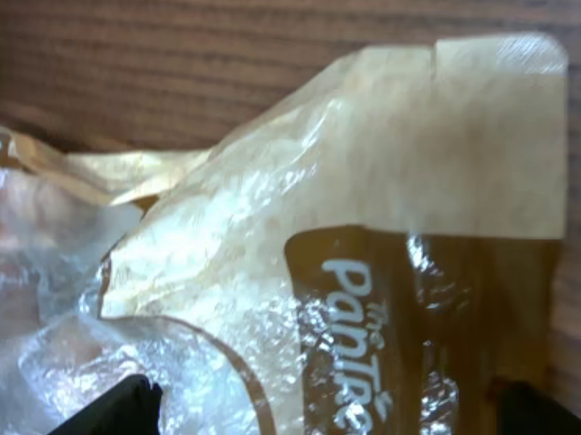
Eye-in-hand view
1. Would you say the point at (x=224, y=246) lies more than 0.2 metres from where the camera is? True or false?
false
2. Is the point at (x=304, y=262) more in the foreground than the point at (x=32, y=280)? True or false?
true
3. From this vantage point, how far off is the point at (x=342, y=71)?
The point at (x=342, y=71) is at a depth of 0.142 metres.
4. What's the depth to the point at (x=256, y=255)?
The camera sees the point at (x=256, y=255) at a depth of 0.140 metres.
